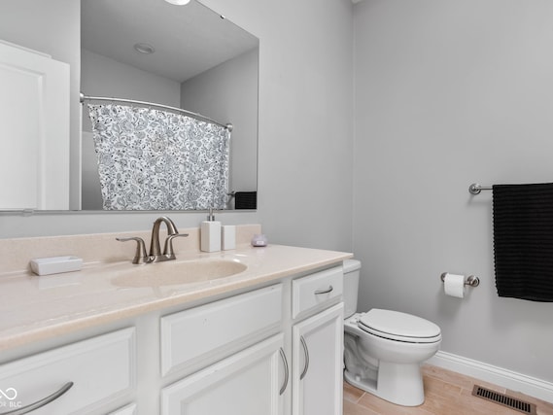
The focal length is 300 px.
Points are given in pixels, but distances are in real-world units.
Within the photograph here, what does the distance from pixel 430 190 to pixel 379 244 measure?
1.72 feet

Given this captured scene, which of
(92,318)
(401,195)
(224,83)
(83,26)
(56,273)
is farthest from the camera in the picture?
(401,195)

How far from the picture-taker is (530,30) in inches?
66.5

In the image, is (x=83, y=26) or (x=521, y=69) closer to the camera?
(x=83, y=26)

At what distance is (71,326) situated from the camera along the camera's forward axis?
20.8 inches

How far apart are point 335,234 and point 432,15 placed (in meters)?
1.64

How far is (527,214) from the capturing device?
64.0 inches

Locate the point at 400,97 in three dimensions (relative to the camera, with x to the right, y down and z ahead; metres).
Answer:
(0.90, -0.79, 2.16)

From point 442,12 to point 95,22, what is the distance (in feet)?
6.75

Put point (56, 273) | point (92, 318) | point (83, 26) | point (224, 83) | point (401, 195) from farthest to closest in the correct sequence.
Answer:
1. point (401, 195)
2. point (224, 83)
3. point (83, 26)
4. point (56, 273)
5. point (92, 318)

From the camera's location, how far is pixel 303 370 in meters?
1.08

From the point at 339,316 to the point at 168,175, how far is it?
0.94 m

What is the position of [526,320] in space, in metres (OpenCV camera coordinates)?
(1.44, 0.65, 1.70)

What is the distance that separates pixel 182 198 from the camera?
1.35 m

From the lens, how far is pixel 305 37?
1.95 meters

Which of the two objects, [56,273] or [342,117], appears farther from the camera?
[342,117]

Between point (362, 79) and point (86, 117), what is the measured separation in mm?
1986

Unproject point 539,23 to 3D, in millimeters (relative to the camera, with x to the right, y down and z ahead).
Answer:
(1486, -1035, 1662)

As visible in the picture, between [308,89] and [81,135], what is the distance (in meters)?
1.37

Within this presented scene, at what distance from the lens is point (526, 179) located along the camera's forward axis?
170 cm

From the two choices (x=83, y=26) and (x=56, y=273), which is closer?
(x=56, y=273)

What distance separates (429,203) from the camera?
2030 mm

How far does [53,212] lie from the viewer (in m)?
1.00
